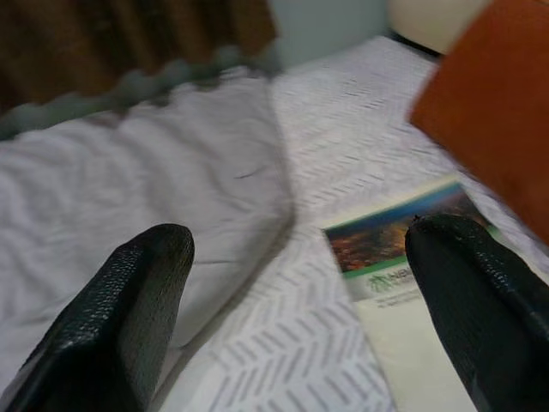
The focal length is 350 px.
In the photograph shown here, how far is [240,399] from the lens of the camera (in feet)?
1.170

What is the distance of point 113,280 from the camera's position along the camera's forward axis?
0.221 feet

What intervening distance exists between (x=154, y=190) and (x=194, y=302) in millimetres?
317

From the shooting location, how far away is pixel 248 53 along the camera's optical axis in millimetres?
901

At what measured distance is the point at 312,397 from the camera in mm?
343

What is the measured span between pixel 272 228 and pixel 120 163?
454 millimetres

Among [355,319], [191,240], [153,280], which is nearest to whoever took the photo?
[153,280]

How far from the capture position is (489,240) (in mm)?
76

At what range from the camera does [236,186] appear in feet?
1.960

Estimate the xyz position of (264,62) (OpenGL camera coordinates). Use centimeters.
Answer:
(-3.8, 41.6, -100.2)

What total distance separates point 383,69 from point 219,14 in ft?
1.419

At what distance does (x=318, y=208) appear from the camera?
539 millimetres

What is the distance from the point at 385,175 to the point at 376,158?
0.164 feet

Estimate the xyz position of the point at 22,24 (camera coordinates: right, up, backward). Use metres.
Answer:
(-0.632, 0.452, -0.861)

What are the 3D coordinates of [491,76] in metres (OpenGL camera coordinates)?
(0.290, 0.177, -0.471)

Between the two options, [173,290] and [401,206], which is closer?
[173,290]

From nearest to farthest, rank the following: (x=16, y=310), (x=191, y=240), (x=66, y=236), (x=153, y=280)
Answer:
(x=153, y=280)
(x=191, y=240)
(x=16, y=310)
(x=66, y=236)

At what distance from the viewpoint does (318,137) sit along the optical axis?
0.685m

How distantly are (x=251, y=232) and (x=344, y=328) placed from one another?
0.532ft

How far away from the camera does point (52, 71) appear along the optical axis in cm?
92.0

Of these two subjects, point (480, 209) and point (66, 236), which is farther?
point (66, 236)

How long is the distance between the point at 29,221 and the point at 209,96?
49.0 centimetres

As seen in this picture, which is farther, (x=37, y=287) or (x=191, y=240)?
(x=37, y=287)
